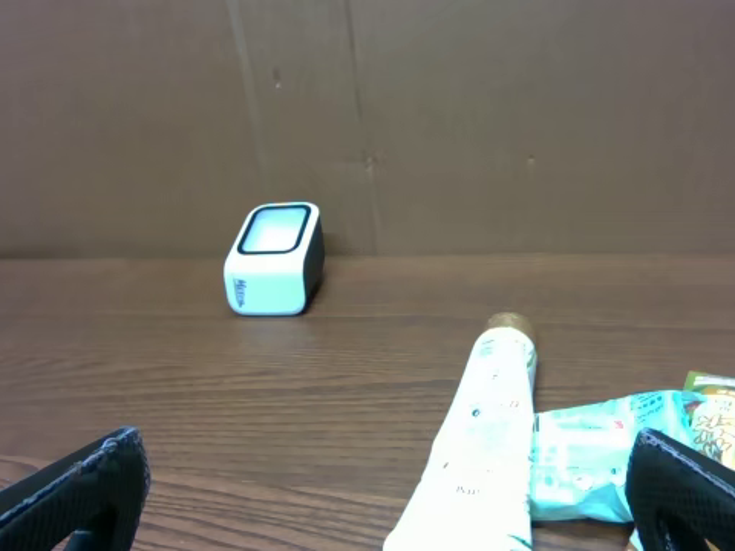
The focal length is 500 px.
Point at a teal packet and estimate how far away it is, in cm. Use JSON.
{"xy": [584, 435], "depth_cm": 29.5}
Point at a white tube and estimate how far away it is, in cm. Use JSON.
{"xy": [466, 513], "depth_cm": 25.6}
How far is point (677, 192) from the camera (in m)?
0.546
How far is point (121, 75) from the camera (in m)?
0.642
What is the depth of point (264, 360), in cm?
45.9
